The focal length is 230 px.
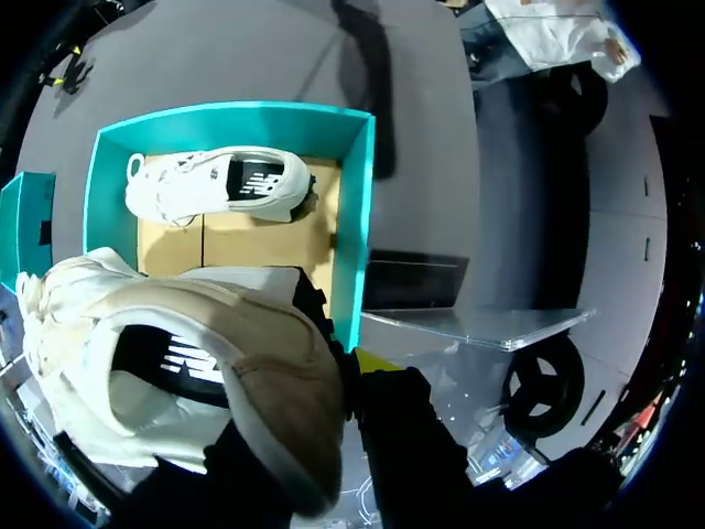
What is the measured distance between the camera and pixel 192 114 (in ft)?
0.575

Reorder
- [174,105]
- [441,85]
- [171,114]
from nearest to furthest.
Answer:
[171,114]
[174,105]
[441,85]

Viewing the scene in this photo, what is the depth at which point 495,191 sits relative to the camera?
4.418ft

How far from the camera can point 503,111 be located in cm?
127.5

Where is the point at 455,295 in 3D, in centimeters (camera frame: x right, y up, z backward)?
(22.6, -6.6, -43.7)

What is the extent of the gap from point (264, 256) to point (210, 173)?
15.8cm

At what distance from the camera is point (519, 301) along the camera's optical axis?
1.563m

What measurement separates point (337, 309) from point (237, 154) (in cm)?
24.0

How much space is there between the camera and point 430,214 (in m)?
0.395

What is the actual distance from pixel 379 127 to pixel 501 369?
2223 millimetres

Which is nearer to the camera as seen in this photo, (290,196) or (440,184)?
(290,196)

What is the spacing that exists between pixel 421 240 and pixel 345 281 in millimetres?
190

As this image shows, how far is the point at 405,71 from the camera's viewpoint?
33.7 centimetres

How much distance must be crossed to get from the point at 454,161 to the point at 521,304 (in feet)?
6.096

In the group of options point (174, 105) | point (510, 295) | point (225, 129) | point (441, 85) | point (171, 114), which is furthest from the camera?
point (510, 295)

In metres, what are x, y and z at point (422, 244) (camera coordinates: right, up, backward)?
(0.139, 0.035, -0.402)

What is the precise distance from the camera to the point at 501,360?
159.5 centimetres

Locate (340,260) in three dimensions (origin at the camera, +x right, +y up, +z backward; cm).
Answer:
(-0.6, 0.4, -31.7)

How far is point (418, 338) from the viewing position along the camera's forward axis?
430 mm

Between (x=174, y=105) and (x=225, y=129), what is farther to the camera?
(x=174, y=105)

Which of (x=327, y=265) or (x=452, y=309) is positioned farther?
(x=452, y=309)

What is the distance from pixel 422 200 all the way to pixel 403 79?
251mm

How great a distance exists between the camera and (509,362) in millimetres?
1629
